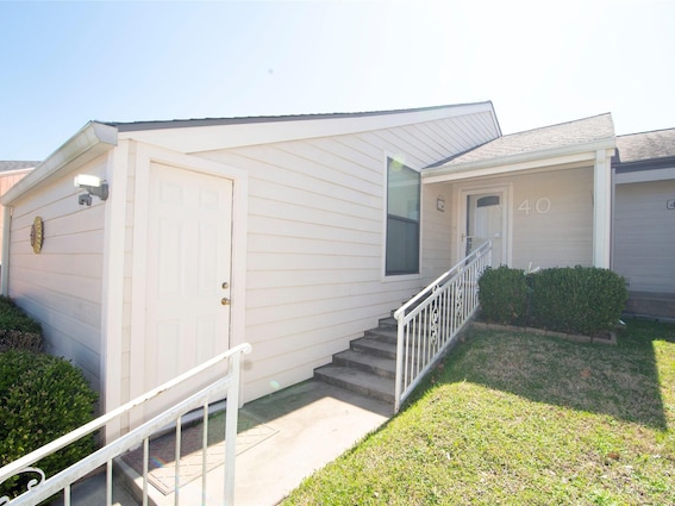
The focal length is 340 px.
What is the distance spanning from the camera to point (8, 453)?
7.13ft

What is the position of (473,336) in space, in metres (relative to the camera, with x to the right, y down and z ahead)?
(1.94, 1.18, 4.67)

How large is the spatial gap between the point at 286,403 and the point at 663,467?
122 inches

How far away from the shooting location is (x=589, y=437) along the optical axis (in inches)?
97.8

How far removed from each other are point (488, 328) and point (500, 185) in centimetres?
334

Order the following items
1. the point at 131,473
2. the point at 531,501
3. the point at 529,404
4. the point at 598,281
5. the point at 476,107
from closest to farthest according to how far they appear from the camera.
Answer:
1. the point at 531,501
2. the point at 131,473
3. the point at 529,404
4. the point at 598,281
5. the point at 476,107

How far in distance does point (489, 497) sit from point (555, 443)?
82 cm

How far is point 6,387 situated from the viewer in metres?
2.46

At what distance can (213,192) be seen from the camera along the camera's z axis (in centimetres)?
338

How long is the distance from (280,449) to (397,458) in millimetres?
951

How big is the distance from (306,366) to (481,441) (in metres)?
2.30

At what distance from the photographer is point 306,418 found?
327 centimetres

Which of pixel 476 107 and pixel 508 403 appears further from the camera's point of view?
pixel 476 107

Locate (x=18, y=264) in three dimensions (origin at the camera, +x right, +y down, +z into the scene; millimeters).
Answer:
(-5526, 205, 6076)

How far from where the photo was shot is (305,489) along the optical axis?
224 centimetres

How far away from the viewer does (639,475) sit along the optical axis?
2100 millimetres

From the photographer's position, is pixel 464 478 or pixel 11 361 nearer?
pixel 464 478

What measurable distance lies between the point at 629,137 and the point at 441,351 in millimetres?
8460

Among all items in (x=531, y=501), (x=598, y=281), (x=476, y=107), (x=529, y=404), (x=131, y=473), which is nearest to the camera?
(x=531, y=501)

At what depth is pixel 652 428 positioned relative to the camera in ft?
8.31

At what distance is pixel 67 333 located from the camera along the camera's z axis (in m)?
3.75

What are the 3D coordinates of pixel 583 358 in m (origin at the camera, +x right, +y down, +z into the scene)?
(2.86, 1.23, 3.76)
